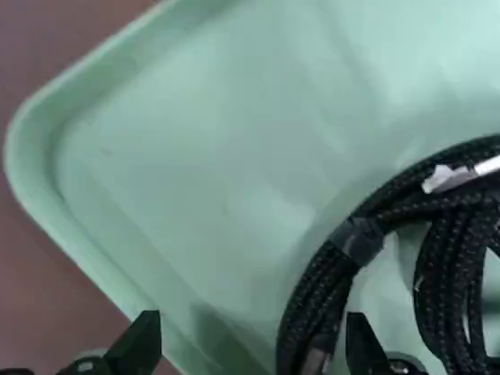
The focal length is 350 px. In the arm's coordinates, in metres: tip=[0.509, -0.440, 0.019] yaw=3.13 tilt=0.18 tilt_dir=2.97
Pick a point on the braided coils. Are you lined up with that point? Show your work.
Braided coils: at (436, 255)
Spot straight below the gripper: (250, 298)
Offset right in the image ≈ 0.079 m
Offset up in the image ≈ 0.029 m
Image right, in the arm's axes = (cos(yaw), sin(yaw)) = (cos(3.13), sin(3.13)) = (-1.000, 0.012)
Image up, in the arm's axes = (-sin(yaw), cos(yaw)) = (-0.012, -1.000)
Move = offset right × image right + offset up × image up = 0.079 × (-1.000, 0.012) + 0.029 × (-0.012, -1.000) = (-0.079, -0.028) m
Goal = tip + move = (0.509, -0.440) + (-0.079, -0.028) = (0.430, -0.468) m
Distance to move = √((-0.079)² + (-0.028)²) = 0.084 m
Lined up (within 0.02 m)? 0.084 ≥ 0.02, so no
